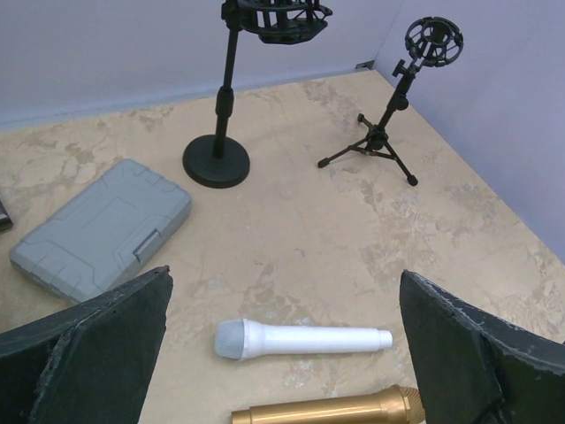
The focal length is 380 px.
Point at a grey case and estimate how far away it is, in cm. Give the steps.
Location: (88, 250)
Opposite edges: (42, 285), (172, 182)
Apparent size = sqrt((172 - 42)^2 + (285 - 182)^2) = 166 px
Real size: about 19.7 cm
Depth = focal length * real size / apparent size = 380 * 19.7 / 166 = 45.1 cm
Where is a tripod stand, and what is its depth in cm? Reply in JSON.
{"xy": [434, 35], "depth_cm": 62.1}
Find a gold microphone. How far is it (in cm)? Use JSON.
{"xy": [393, 406], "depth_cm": 44.5}
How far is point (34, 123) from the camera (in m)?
0.581
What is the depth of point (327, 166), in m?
0.708
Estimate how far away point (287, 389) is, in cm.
46.2
